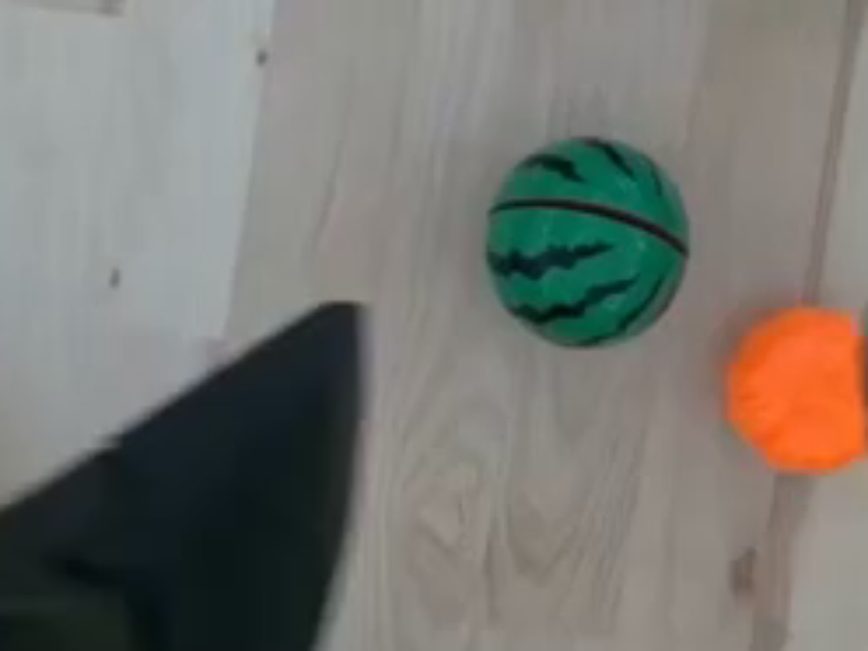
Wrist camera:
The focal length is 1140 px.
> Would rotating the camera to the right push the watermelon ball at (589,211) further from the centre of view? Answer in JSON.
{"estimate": "no"}
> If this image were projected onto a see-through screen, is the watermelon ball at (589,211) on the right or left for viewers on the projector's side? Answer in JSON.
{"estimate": "right"}
